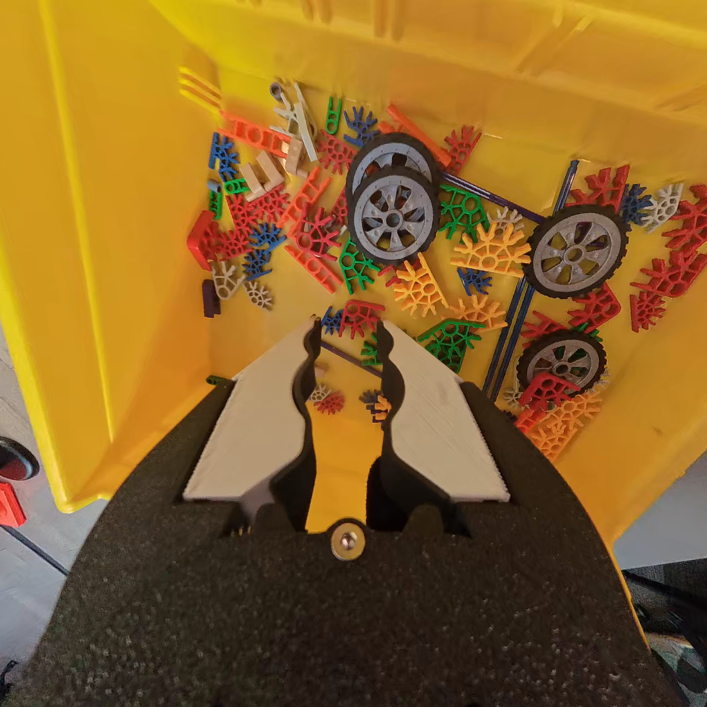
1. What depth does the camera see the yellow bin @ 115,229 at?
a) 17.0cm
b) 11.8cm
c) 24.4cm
b) 11.8cm
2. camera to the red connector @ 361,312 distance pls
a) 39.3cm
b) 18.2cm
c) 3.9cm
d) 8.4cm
b) 18.2cm
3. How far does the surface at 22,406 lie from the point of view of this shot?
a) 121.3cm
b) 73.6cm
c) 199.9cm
a) 121.3cm
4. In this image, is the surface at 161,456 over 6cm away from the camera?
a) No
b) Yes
b) Yes
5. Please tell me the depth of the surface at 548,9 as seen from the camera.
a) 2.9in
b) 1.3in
a) 2.9in
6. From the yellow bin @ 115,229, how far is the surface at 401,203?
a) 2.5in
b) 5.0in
b) 5.0in
